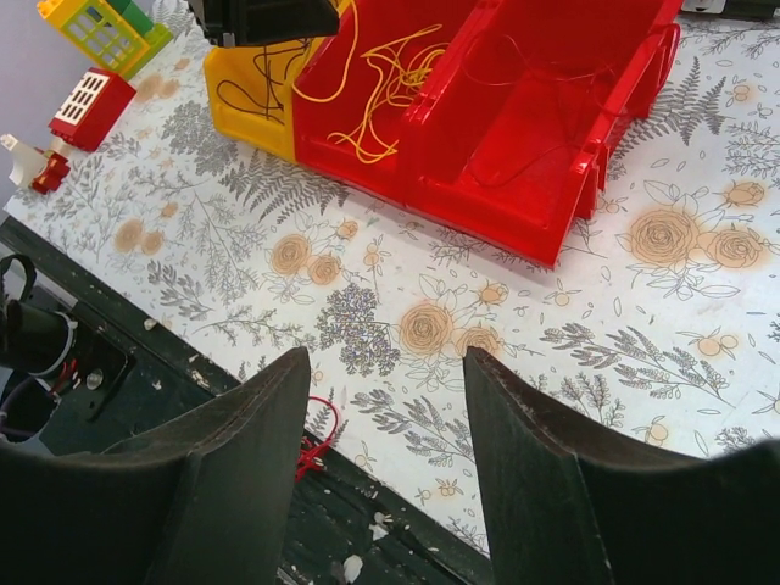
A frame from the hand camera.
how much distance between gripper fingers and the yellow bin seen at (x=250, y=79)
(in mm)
417 millimeters.
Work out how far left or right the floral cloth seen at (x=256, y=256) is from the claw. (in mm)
122 millimeters to the left.
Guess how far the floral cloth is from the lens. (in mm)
436 millimeters.
